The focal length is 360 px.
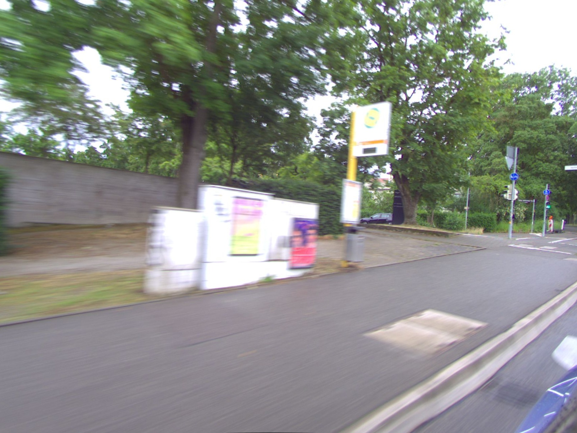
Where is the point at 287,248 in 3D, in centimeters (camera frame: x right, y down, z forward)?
(-2, 55, 633)

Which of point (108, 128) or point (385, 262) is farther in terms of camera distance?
point (108, 128)

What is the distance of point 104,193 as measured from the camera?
10813mm

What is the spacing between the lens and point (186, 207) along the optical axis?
16.6 feet

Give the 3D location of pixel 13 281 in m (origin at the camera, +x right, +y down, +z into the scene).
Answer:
(-3.90, 0.88, 4.91)

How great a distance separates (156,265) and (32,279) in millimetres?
1991

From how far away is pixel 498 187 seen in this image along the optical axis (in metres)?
35.5

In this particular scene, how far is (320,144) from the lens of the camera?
15.9 meters

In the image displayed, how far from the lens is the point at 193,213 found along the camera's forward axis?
5.06 m

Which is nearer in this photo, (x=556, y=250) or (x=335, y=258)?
(x=335, y=258)

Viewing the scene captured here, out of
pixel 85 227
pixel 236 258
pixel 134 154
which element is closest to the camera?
pixel 236 258

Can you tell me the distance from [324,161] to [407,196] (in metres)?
8.50

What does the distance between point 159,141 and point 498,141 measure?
3682 cm

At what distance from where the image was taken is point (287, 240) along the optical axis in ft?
20.8

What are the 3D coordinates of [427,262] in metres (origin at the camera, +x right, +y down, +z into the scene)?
(3.38, 1.08, 8.95)

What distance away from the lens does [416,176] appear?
2220 cm

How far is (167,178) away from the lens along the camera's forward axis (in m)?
12.2

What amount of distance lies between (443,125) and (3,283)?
18.3 metres

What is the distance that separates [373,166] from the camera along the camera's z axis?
49.6 ft

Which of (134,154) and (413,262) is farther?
(134,154)

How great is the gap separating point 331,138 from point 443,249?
620 centimetres

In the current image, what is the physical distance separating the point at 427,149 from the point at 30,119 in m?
18.2

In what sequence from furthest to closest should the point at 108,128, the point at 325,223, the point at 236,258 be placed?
the point at 108,128 → the point at 325,223 → the point at 236,258
